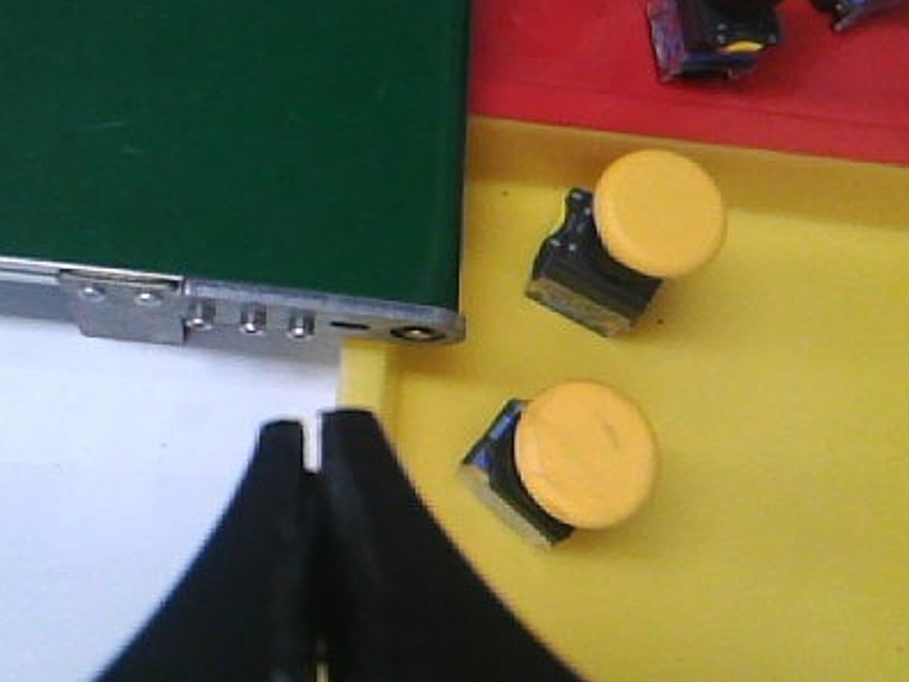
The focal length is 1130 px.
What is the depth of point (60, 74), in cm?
32.4
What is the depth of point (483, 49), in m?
0.42
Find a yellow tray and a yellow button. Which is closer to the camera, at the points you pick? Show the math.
Yellow tray: pixel (825, 595), depth ~ 36.1 cm
Yellow button: pixel (584, 442), depth ~ 29.7 cm
Compare the depths: 29.7 < 36.1
Closer to the camera: yellow button
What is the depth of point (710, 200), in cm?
32.2
